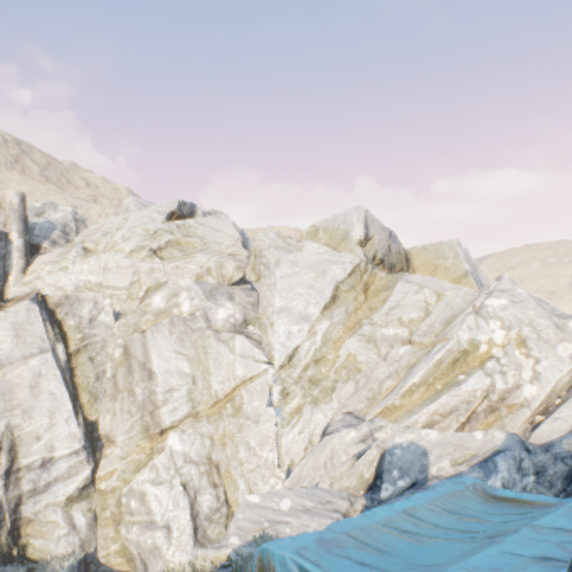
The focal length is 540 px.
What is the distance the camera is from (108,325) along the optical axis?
2896cm

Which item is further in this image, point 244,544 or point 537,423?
point 537,423

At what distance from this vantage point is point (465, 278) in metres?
30.2

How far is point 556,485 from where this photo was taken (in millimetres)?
14962

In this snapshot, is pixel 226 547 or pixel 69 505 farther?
pixel 69 505

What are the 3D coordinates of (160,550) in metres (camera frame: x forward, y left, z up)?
(21.20, 5.02, -10.65)

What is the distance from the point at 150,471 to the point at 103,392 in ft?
19.7

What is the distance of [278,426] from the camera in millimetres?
22327

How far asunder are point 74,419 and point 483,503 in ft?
76.7

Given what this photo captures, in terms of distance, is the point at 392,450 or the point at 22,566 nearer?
the point at 392,450

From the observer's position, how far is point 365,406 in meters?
21.0

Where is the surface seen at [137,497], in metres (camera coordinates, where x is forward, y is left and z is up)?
(22.82, 6.40, -9.12)

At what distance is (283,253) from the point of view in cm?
2830

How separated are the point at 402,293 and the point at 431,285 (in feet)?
4.63

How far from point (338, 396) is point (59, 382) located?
45.3 feet

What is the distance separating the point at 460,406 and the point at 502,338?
122 inches

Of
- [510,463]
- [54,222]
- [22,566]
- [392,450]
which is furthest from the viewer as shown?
[54,222]

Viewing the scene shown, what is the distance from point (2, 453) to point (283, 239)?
1743cm

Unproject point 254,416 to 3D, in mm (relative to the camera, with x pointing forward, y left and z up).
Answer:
(22972, 1348, -5664)

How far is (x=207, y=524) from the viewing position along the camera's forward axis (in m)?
21.5

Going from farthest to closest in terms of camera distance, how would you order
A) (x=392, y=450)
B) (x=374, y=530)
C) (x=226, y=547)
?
1. (x=392, y=450)
2. (x=226, y=547)
3. (x=374, y=530)

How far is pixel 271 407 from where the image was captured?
22.9m

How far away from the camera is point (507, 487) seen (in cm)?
1390
